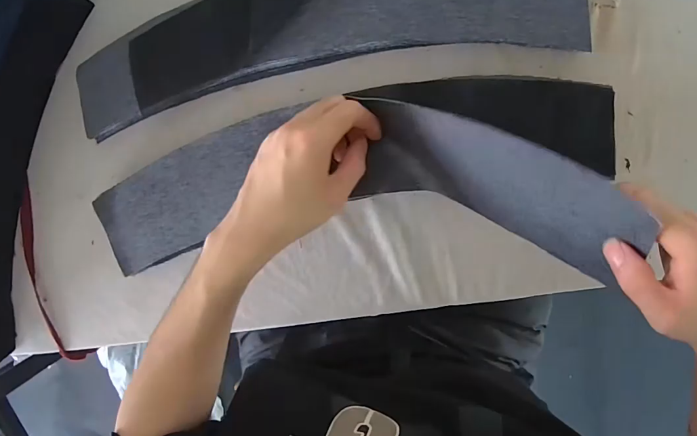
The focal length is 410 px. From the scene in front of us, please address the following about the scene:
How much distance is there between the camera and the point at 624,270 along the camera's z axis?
0.602 ft

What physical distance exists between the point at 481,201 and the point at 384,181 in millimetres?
83

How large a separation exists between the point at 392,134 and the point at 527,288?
0.642 ft

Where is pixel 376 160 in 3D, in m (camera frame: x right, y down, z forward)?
(0.022, -0.047, 0.328)

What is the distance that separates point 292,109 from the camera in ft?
1.083

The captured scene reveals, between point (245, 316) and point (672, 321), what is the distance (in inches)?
14.28

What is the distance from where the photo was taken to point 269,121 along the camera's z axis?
1.088 feet

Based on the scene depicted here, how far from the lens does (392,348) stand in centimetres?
39.2

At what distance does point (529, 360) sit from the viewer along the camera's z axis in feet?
1.411

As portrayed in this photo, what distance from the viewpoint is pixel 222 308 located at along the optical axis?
0.885 ft

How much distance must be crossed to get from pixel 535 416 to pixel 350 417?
163mm

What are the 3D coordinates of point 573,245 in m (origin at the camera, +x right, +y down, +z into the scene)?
(0.141, 0.013, 0.228)

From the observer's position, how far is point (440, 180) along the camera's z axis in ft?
1.021

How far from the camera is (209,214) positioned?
34.9 centimetres

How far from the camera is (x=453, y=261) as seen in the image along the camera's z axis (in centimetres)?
36.2

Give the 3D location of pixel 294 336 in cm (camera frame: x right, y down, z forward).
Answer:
(-6.2, 12.9, 43.7)
